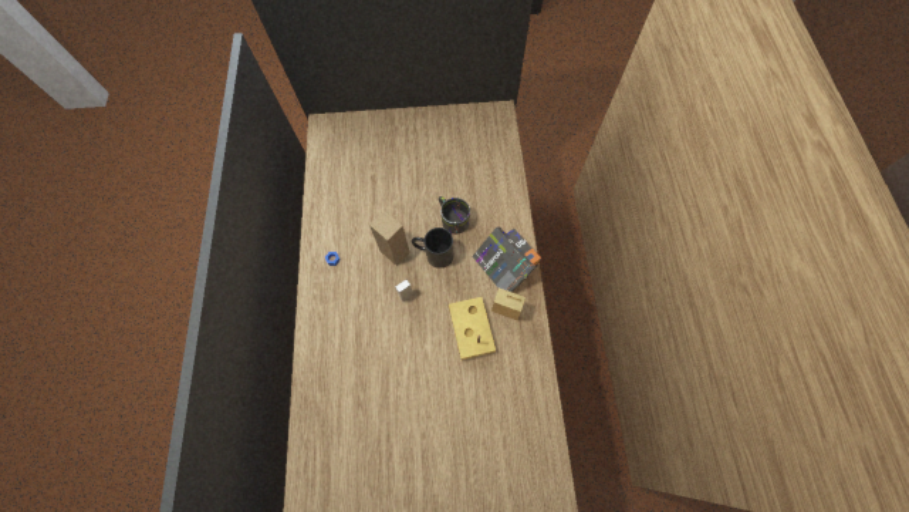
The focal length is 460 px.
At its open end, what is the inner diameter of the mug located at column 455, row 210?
About 3 in.
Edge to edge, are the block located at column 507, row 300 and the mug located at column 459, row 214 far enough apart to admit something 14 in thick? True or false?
False.
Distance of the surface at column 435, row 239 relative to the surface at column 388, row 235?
About 7 in.
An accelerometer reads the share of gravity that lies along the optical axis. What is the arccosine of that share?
About 23°.
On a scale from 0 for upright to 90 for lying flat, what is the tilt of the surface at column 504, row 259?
About 42°.
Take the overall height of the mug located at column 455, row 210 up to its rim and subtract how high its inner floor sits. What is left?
About 2 in.
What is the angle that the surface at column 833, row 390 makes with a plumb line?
About 0°.
